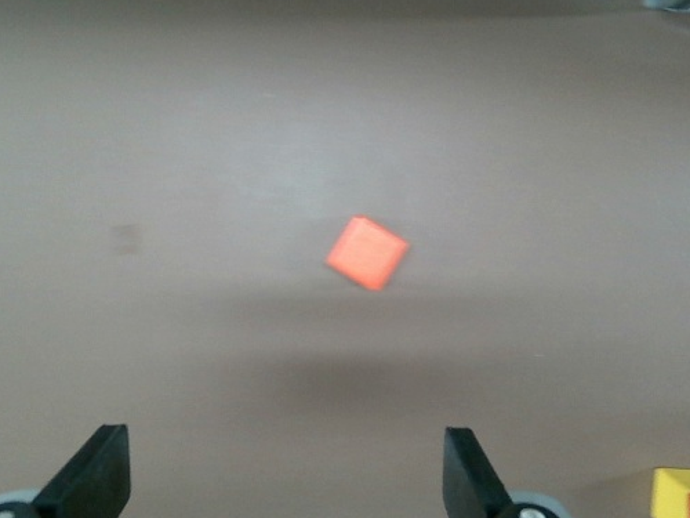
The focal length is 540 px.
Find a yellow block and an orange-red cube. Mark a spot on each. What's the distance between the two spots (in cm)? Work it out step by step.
Yellow block: at (674, 485), depth ≈ 49.3 cm
Orange-red cube: at (367, 252), depth ≈ 46.1 cm
Offset in the image plane ≈ 36.1 cm
Depth offset = 49.3 − 46.1 = 3.2 cm
Straight-line distance = √(offset in the image plane² + depth offset²) = √(36.1² + 3.2²) = 36.2 cm
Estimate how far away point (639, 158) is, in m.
0.499
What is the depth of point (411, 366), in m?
0.511
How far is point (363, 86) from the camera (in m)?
0.498
